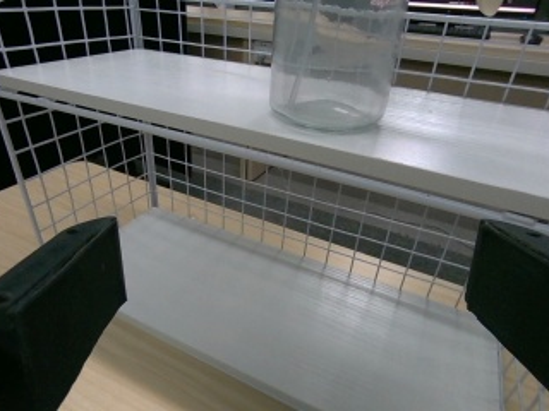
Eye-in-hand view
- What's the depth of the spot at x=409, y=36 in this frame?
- 1391 millimeters
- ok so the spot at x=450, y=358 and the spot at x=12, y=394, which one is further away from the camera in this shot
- The spot at x=450, y=358
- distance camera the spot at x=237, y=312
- 336 millimeters
